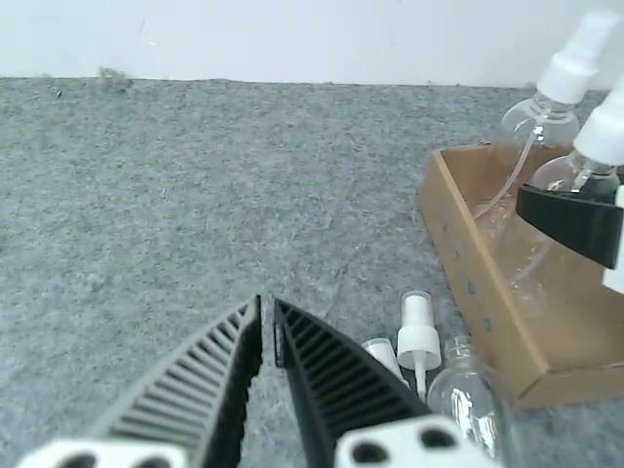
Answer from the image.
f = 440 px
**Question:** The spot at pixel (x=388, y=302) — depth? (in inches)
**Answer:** 13

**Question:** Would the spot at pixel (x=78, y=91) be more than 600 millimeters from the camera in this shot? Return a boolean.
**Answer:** False

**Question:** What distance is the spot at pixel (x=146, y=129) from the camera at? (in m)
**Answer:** 0.45

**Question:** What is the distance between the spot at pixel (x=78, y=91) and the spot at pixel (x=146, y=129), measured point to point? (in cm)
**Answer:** 11

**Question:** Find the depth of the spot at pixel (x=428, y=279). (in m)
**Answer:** 0.35

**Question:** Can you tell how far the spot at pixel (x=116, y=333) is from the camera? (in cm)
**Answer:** 32

